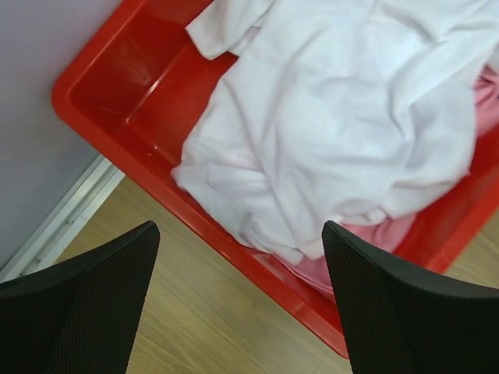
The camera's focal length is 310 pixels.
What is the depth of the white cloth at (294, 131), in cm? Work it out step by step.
Actual span ≈ 22.9 cm
Edges: (192, 131), (475, 131)
Apparent span = 475 − 192 = 283 px
Depth = focal length × actual span / apparent span = 310 × 22.9 / 283 = 25.1 cm
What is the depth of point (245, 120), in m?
0.261
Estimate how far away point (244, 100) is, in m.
0.259
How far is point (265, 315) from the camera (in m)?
0.284
